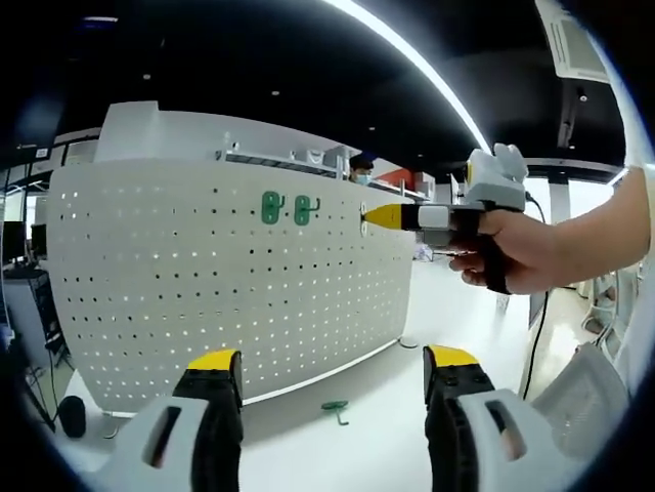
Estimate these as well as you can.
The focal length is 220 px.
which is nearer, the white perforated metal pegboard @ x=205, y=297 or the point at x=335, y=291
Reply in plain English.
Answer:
Of the white perforated metal pegboard @ x=205, y=297 and the point at x=335, y=291, the camera is closer to the white perforated metal pegboard @ x=205, y=297.
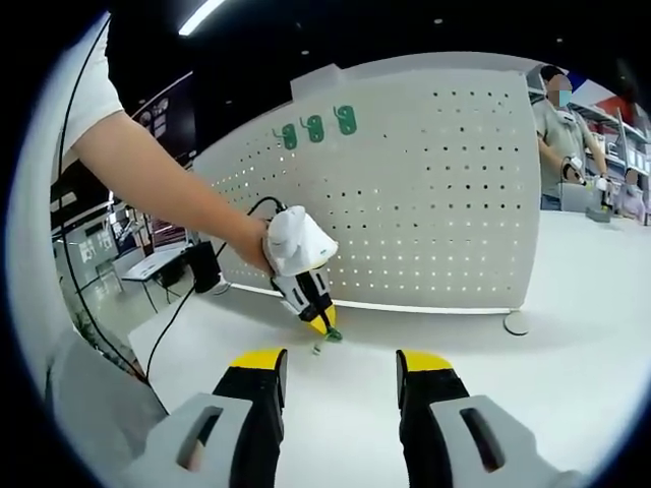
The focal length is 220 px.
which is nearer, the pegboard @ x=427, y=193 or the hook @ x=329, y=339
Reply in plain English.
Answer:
Of the pegboard @ x=427, y=193 and the hook @ x=329, y=339, the camera is closer to the pegboard.
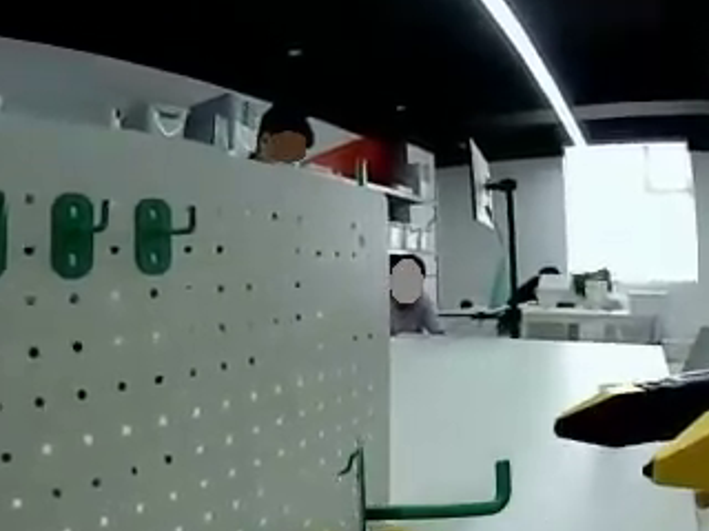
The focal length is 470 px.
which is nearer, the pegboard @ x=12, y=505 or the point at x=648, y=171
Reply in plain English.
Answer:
Of the pegboard @ x=12, y=505 and the point at x=648, y=171, the camera is closer to the pegboard @ x=12, y=505.
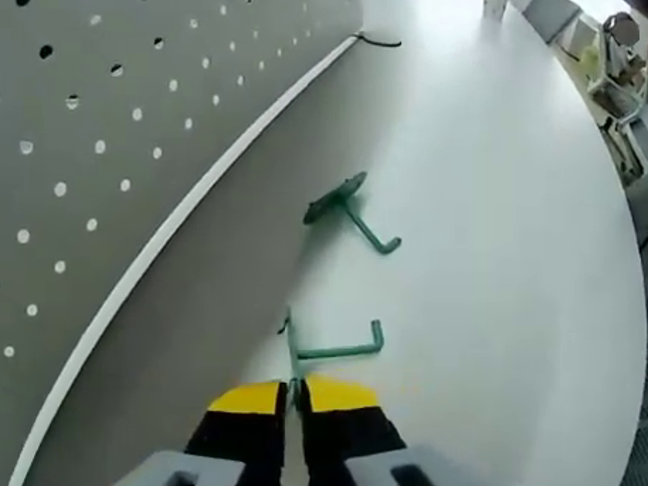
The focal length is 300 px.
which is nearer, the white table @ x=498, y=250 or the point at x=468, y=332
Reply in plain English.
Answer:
Of the white table @ x=498, y=250 and the point at x=468, y=332, the camera is closer to the point at x=468, y=332.
